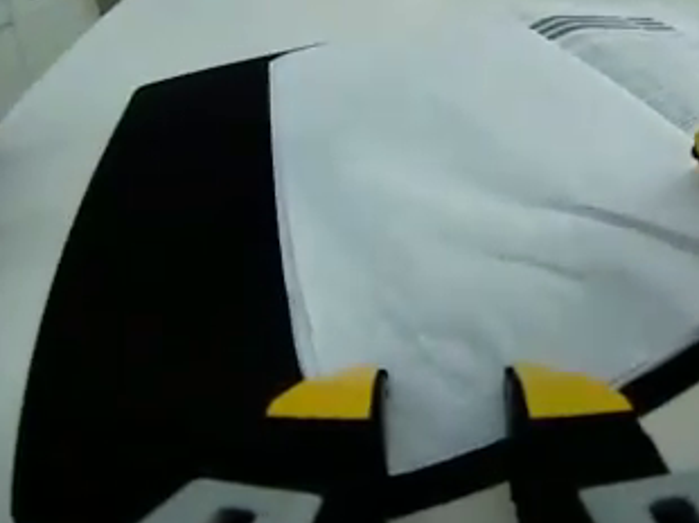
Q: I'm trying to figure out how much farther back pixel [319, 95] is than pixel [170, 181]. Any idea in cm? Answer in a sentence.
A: Along the optical axis, pixel [319, 95] lies beyond pixel [170, 181] by 3.9 centimeters.
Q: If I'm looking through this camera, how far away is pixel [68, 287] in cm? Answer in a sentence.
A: The depth of pixel [68, 287] is 18.3 centimeters.
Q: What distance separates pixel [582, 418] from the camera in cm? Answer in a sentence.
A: The estimated depth of pixel [582, 418] from the camera is 8.5 centimeters.
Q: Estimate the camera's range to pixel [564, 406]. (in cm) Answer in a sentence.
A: Pixel [564, 406] is at a depth of 9.1 centimeters.
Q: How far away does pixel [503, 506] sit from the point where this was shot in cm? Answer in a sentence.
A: From the lens, pixel [503, 506] is about 10.4 centimeters away.
